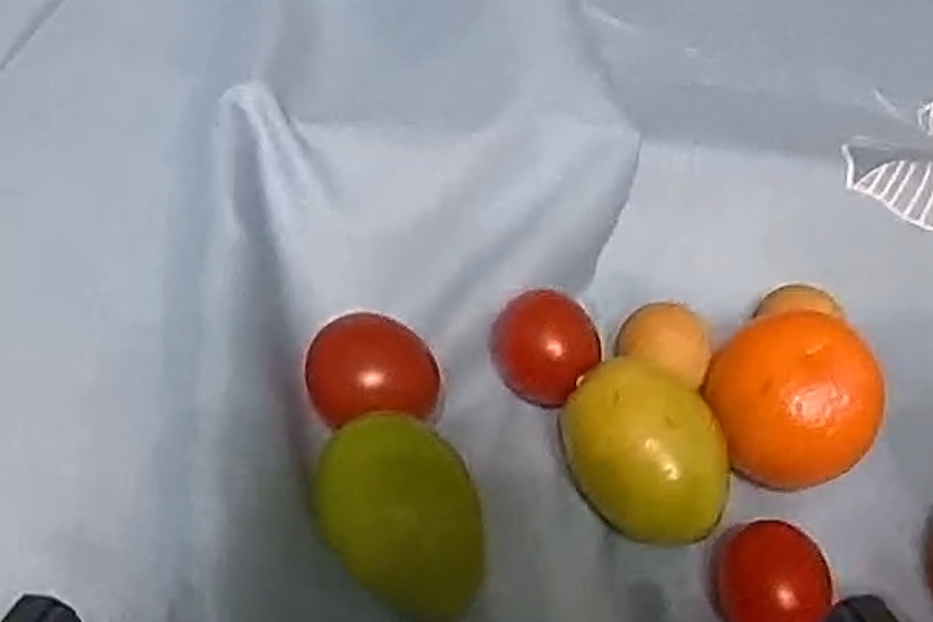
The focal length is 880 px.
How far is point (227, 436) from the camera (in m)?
0.174
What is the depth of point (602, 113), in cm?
25.6
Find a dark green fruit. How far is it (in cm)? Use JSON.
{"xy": [399, 515], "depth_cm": 16.7}
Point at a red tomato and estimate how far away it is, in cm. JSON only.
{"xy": [371, 367], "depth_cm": 19.4}
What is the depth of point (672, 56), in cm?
34.0
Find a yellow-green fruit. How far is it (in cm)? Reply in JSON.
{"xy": [644, 449], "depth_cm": 18.6}
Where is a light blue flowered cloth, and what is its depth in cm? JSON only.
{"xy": [317, 63], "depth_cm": 27.2}
